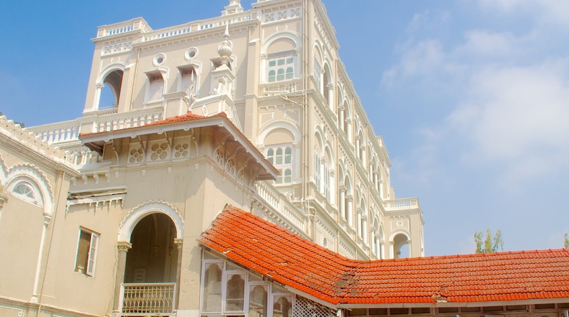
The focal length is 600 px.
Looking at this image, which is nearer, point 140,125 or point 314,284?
point 314,284

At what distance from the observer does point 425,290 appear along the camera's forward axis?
37.7ft

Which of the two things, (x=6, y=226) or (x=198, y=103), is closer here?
(x=6, y=226)

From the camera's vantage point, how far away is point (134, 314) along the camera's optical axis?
12.4 meters

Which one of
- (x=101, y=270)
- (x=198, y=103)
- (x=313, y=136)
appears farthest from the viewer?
(x=313, y=136)

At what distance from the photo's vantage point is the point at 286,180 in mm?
24045

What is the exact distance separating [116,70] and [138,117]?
15.0 metres

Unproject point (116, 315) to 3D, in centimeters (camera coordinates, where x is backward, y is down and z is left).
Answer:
(-1245, 324, 345)

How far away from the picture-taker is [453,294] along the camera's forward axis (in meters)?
11.2

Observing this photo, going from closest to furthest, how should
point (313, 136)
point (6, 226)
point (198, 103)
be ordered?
point (6, 226), point (198, 103), point (313, 136)

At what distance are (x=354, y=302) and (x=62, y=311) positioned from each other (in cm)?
545

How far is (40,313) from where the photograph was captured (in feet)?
35.0

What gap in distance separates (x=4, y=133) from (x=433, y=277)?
839cm

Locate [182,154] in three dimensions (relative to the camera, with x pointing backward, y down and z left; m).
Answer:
(-13.11, -0.10, 2.22)

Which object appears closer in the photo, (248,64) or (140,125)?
(140,125)

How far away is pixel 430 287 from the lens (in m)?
11.6

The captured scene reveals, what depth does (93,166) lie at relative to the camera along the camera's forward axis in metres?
13.9

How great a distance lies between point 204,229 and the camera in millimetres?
12486

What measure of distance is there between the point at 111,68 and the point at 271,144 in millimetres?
9404

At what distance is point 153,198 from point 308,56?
14.0 m

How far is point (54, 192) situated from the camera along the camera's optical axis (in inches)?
445

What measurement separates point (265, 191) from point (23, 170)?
776 cm

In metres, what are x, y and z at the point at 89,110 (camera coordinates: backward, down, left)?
(-28.02, -2.24, 9.09)
